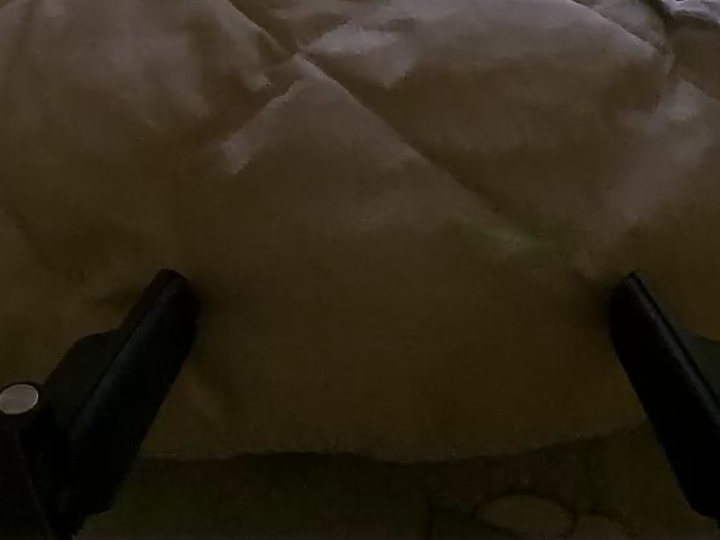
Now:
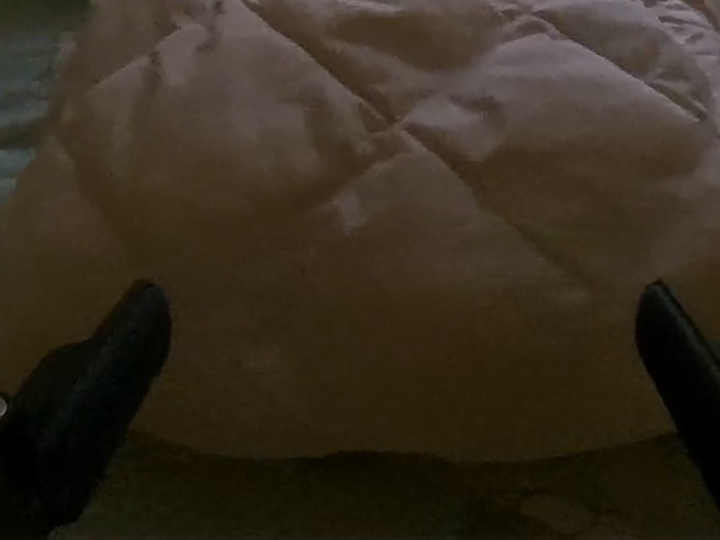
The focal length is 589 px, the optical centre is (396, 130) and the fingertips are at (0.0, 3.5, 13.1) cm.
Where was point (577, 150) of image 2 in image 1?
[513, 72]
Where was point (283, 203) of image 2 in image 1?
[164, 140]
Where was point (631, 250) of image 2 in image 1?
[585, 189]
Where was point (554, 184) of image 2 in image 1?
[487, 112]
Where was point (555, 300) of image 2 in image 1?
[488, 253]
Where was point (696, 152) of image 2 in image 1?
[656, 83]
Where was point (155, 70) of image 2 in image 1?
[35, 3]
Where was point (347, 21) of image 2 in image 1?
out of view
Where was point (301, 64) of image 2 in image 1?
out of view
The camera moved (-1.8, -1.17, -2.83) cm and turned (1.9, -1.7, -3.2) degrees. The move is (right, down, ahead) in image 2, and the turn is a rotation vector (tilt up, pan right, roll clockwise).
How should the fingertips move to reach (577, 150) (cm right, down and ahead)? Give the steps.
Match in image 1: (513, 72)
Lens distortion: small
Without the rotation = (513, 72) rotated by (-1.9, 1.7, 3.2) degrees = (533, 98)
Disparity in y = 98 - 150 = -52 px
Pixels from centre = 98 - 130 = -32 px
Depth = (focal length * move down - pixels from centre * move ahead) / disparity = (589 * (-1.17) - (-32) * (-2.83)) / (-52) = (-689.13 - 90.56) / (-52) = -779.69 / (-52) = 15.0 cm
Right of the camera ~ 4.8 cm
Down from the camera ~ 0.5 cm
Offset = (right, down, depth) - fingertips = (4.8, 0.5, 15.0) - (0.0, 3.5, 13.1) = (4.8, -3.0, 1.9) cm
If I closed now, would that point be between the fingertips? no
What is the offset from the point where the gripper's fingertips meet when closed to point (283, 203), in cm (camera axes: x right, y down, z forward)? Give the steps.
Match in image 1: (164, 140)
Lens distortion: too large to triangulate
Depth ~ 13.4 cm
Right of the camera = (x - centre x) * depth / focal length = (283 - 396) * 13.4 / 589 = -2.6 cm
Down from the camera = (y - centre y) * depth / focal length = (203 - 130) * 13.4 / 589 = 1.7 cm
Offset = (right, down, depth) - fingertips = (-2.6, 1.7, 13.4) - (0.0, 3.5, 13.1) = (-2.6, -1.8, 0.3) cm
If I closed now, would that point be between the fingertips? maybe
